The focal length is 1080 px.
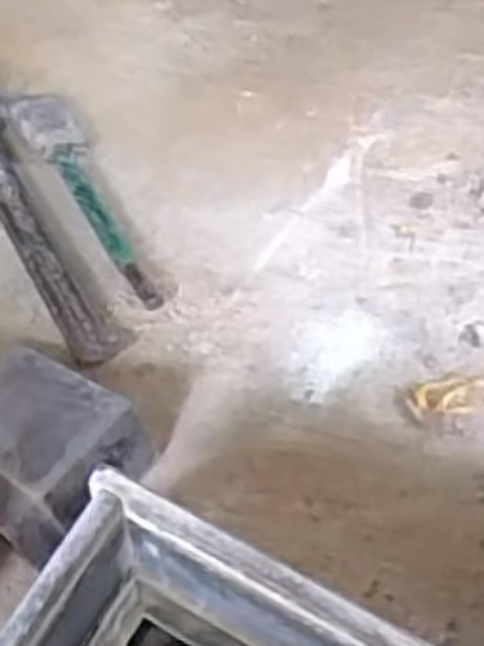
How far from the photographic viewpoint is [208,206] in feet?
2.830

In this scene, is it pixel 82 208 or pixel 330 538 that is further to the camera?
pixel 82 208

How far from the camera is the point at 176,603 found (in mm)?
654

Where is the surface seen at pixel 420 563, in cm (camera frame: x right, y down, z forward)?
(11.5, 15.6, 71.7)

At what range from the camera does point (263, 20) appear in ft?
3.268

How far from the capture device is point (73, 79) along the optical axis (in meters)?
0.925

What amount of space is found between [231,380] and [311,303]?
0.091 metres

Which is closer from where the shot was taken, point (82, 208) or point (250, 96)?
point (82, 208)

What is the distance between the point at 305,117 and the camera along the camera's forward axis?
0.923 meters

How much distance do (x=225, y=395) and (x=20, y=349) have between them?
6.04 inches

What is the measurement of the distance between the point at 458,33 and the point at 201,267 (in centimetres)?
37.0

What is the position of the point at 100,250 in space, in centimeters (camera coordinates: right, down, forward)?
(-10.9, -5.6, 82.2)

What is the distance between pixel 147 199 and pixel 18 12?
9.93 inches

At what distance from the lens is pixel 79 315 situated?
79.1cm

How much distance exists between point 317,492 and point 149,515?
0.181m

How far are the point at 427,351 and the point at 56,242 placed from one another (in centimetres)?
29.2

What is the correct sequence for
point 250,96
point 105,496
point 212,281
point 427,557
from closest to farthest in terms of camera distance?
point 105,496 < point 427,557 < point 212,281 < point 250,96

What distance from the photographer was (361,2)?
1.032m

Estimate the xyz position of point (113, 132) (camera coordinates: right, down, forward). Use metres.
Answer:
(-0.108, -0.160, 0.893)

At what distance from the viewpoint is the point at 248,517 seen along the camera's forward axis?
28.51 inches

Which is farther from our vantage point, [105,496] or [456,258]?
[456,258]

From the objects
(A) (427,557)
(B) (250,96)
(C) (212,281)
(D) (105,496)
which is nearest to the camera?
(D) (105,496)

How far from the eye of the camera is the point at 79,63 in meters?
0.939
